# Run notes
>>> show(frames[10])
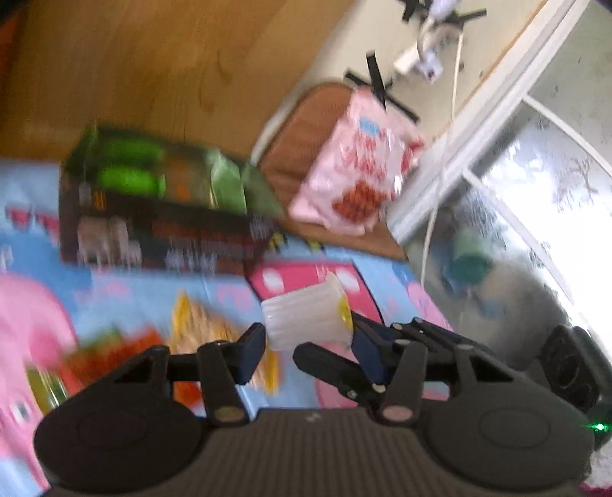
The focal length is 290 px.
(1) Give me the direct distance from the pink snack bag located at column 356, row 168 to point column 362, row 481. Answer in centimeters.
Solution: ~40.8cm
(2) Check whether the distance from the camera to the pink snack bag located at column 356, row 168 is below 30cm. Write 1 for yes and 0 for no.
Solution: 0
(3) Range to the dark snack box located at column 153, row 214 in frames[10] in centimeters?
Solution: ~18.0cm
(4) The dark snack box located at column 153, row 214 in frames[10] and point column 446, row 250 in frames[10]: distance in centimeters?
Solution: ~62.6cm
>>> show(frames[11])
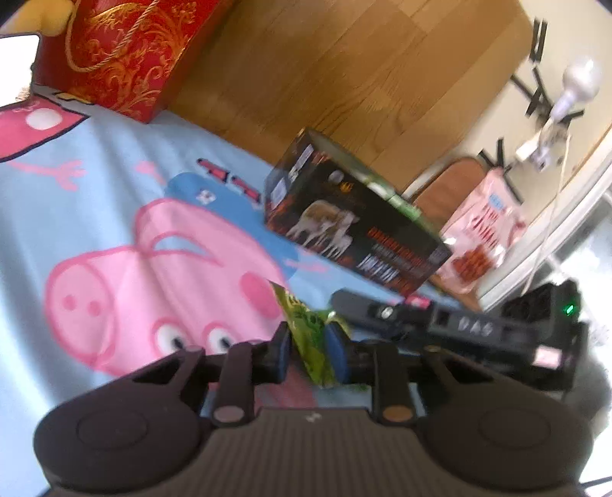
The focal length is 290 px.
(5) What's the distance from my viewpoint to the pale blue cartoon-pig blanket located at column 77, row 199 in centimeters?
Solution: ~12.1cm
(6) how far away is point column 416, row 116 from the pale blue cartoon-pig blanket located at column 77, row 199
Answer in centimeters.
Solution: ~42.9cm
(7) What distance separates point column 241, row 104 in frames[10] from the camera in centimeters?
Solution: ~34.0cm
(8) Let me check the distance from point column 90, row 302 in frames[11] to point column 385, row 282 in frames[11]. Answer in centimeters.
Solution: ~26.9cm
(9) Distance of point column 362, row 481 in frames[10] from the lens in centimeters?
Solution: ~4.0cm
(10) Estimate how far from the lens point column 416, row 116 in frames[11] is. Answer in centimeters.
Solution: ~37.1cm
